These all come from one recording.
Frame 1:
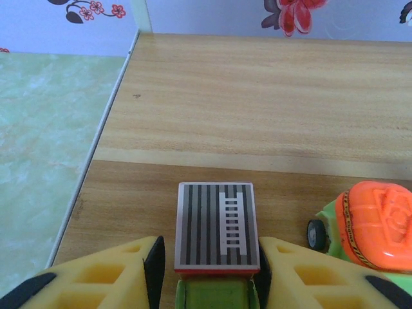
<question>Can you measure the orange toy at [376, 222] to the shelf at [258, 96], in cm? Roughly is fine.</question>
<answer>10 cm.</answer>
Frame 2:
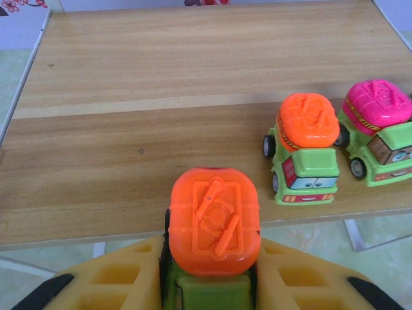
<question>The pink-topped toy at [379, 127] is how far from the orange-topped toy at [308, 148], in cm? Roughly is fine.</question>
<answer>4 cm.</answer>
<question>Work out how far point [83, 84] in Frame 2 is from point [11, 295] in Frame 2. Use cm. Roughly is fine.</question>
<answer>23 cm.</answer>
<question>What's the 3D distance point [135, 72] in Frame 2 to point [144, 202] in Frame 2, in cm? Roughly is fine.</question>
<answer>10 cm.</answer>
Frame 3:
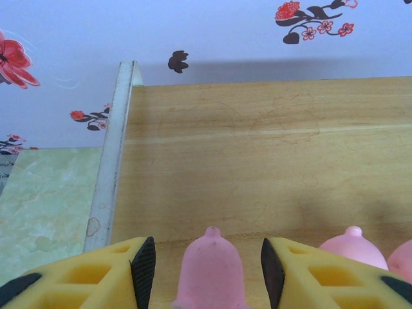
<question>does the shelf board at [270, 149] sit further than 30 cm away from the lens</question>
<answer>No.</answer>
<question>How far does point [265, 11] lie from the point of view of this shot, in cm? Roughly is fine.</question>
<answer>34 cm.</answer>
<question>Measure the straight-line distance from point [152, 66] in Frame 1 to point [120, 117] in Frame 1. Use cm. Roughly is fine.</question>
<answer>5 cm.</answer>
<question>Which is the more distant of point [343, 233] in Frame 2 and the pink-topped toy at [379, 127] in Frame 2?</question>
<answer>Point [343, 233] in Frame 2.</answer>
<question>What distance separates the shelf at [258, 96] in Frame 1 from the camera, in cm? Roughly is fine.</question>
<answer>16 cm.</answer>
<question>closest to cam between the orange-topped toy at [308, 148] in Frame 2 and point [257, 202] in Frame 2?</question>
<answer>Point [257, 202] in Frame 2.</answer>
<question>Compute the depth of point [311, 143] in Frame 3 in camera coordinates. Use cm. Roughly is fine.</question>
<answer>18 cm.</answer>
